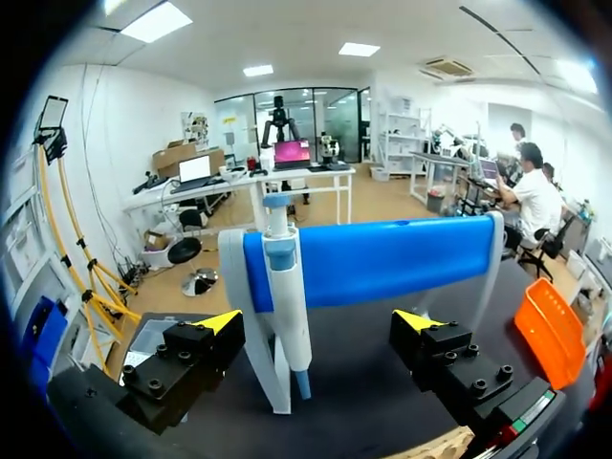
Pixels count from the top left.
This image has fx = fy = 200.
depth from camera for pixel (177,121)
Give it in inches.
From the lens, pixel (177,121) is about 101 in away.
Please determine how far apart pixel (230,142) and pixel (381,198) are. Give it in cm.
Pixel (230,142) and pixel (381,198) are 423 cm apart.
